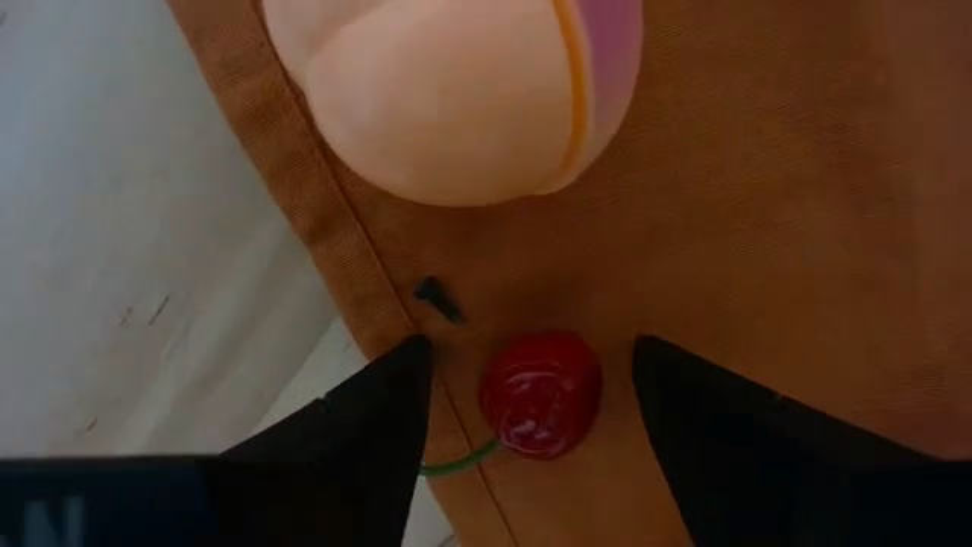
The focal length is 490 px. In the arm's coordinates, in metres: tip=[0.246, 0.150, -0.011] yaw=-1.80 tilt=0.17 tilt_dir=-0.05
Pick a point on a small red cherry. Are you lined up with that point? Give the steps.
Small red cherry: pixel (541, 394)
Going straight down, the gripper lands at: (534, 364)
Gap right in the picture: about 0.000 m
Gap up in the picture: about -0.001 m
Picture right, in the arm's axes = (cos(yaw), sin(yaw)) = (cos(-1.80), sin(-1.80)) = (-0.227, -0.974)
Picture up, in the arm's axes = (-sin(yaw), cos(yaw)) = (0.974, -0.227)
Move = gap right * picture right + gap up * picture up = 0.000 * (-0.227, -0.974) + (-0.001) * (0.974, -0.227) = (-0.001, 0.000) m
Goal = tip + move = (0.246, 0.150) + (-0.001, 0.000) = (0.245, 0.150) m
Distance to move = sqrt((-0.001)^2 + 0.000^2) = 0.001 m
Lined up (within 0.02 m)? 0.001 < 0.02, so yes
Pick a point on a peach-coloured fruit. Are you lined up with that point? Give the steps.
Peach-coloured fruit: pixel (454, 91)
Going straight down, the gripper lands at: (534, 364)
Gap right in the picture: about -0.013 m
Gap up in the picture: about 0.049 m
Picture right, in the arm's axes = (cos(yaw), sin(yaw)) = (cos(-1.80), sin(-1.80)) = (-0.227, -0.974)
Picture up, in the arm's axes = (-sin(yaw), cos(yaw)) = (0.974, -0.227)
Move = gap right * picture right + gap up * picture up = -0.013 * (-0.227, -0.974) + 0.049 * (0.974, -0.227) = (0.051, 0.002) m
Goal = tip + move = (0.246, 0.150) + (0.051, 0.002) = (0.297, 0.152) m
Distance to move = sqrt(0.051^2 + 0.002^2) = 0.051 m
Lined up (within 0.02 m)? 0.051 >= 0.02, so no
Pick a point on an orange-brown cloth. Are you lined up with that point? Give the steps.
Orange-brown cloth: pixel (760, 228)
Going straight down, the gripper lands at: (534, 364)
Gap right in the picture: about 0.045 m
Gap up in the picture: about 0.030 m
Picture right, in the arm's axes = (cos(yaw), sin(yaw)) = (cos(-1.80), sin(-1.80)) = (-0.227, -0.974)
Picture up, in the arm's axes = (-sin(yaw), cos(yaw)) = (0.974, -0.227)
Move = gap right * picture right + gap up * picture up = 0.045 * (-0.227, -0.974) + 0.030 * (0.974, -0.227) = (0.019, -0.051) m
Goal = tip + move = (0.246, 0.150) + (0.019, -0.051) = (0.265, 0.099) m
Distance to move = sqrt(0.019^2 + (-0.051)^2) = 0.054 m
Lined up (within 0.02 m)? 0.054 >= 0.02, so no
